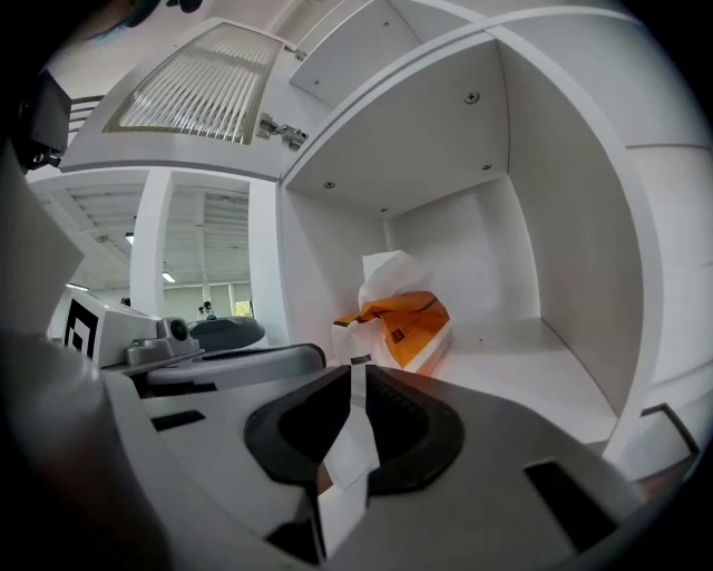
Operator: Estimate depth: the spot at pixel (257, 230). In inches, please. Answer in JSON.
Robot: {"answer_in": 43.5}
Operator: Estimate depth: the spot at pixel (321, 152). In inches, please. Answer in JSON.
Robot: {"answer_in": 5.7}
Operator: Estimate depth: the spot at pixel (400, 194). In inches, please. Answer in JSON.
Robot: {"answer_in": 9.7}
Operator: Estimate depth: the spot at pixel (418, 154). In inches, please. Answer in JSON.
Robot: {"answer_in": 6.2}
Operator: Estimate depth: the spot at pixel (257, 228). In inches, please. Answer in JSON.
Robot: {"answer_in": 43.3}
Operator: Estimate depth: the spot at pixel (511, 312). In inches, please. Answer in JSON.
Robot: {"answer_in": 8.5}
